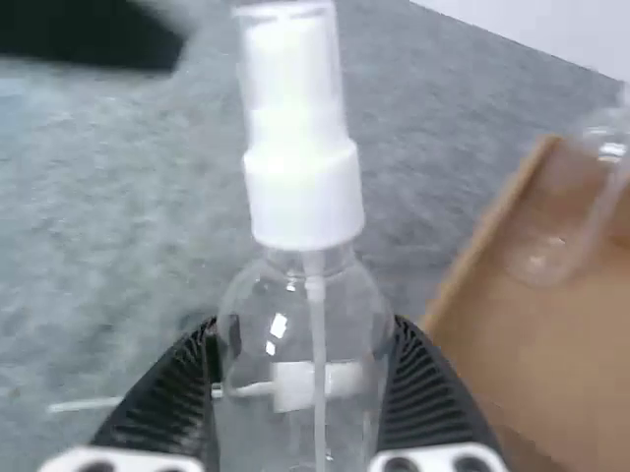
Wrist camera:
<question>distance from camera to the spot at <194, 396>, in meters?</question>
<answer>From where the picture was taken, the spot at <194, 396> is about 0.094 m away.</answer>
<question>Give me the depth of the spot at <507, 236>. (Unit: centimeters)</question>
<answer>The spot at <507, 236> sits 30.7 cm from the camera.</answer>
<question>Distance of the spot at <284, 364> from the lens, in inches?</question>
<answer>The spot at <284, 364> is at a depth of 4.2 in.</answer>
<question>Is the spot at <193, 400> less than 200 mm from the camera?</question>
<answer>yes</answer>
